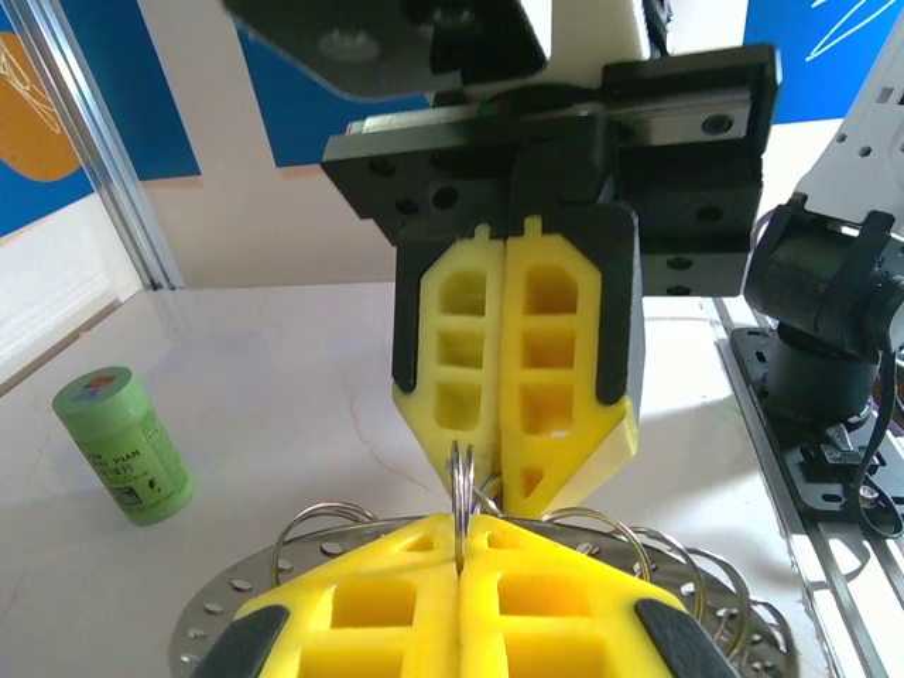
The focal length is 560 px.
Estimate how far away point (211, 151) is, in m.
0.716
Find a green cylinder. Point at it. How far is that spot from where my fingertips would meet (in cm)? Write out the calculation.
Where the fingertips would meet: pixel (462, 545), depth ≈ 9.4 cm
Green cylinder: pixel (105, 410), depth ≈ 34.6 cm
Forward = object depth − fingertip depth = 34.6 − 9.4 = 25.2 cm
Right of the fingertips ≈ -22.0 cm
Down from the fingertips ≈ 1.0 cm
Distance = √(forward² + right² + down²) = √(25.2² + (-22.0)² + 1.0²) = 33.5 cm
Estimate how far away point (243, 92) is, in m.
0.667
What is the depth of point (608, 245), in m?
0.109
